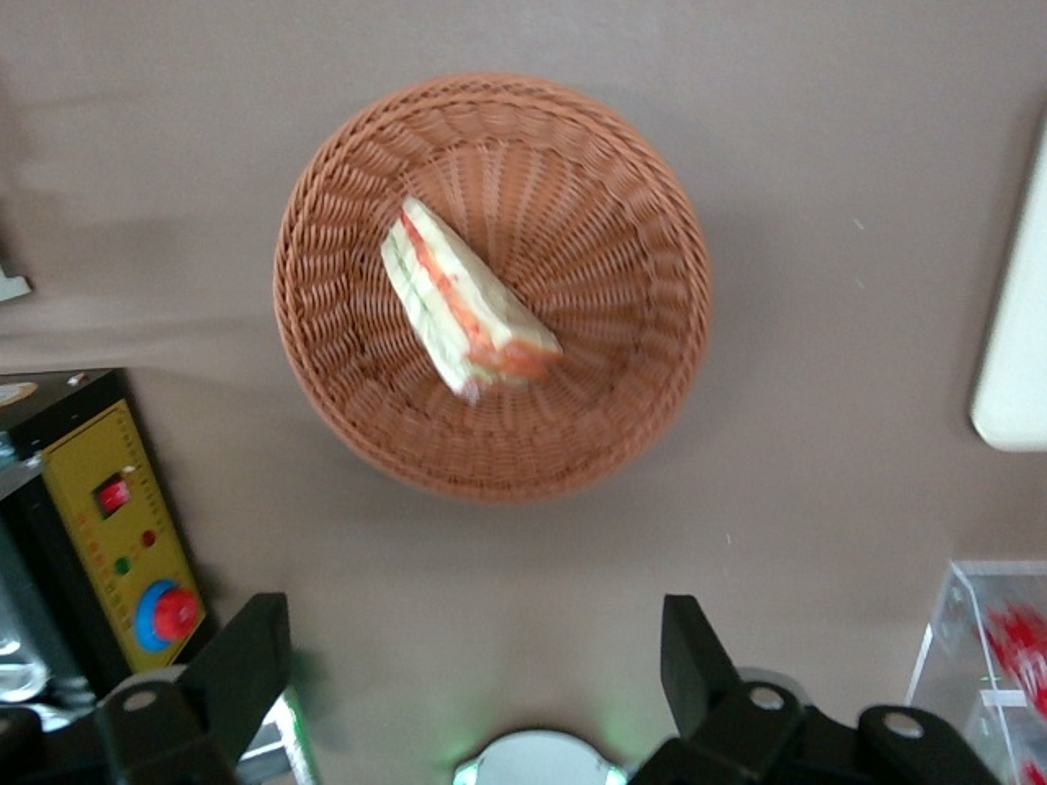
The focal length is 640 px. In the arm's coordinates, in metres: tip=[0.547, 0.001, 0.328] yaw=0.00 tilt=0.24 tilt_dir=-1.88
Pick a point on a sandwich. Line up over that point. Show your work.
Sandwich: at (467, 311)
Where the gripper would land: (533, 334)
Error right in the image ≈ -0.038 m
Error up in the image ≈ 0.017 m
Image right, in the arm's axes = (cos(yaw), sin(yaw)) = (cos(0.00), sin(0.00)) = (1.000, 0.000)
Image up, in the arm's axes = (-sin(yaw), cos(yaw)) = (0.000, 1.000)
Move = error right × image right + error up × image up = -0.038 × (1.000, 0.000) + 0.017 × (0.000, 1.000) = (-0.038, 0.017) m
Goal = tip + move = (0.547, 0.001) + (-0.038, 0.017) = (0.509, 0.018) m
Distance to move = √((-0.038)² + 0.017²) = 0.042 m
Already lined up (within 0.02 m)? 0.042 ≥ 0.02, so no
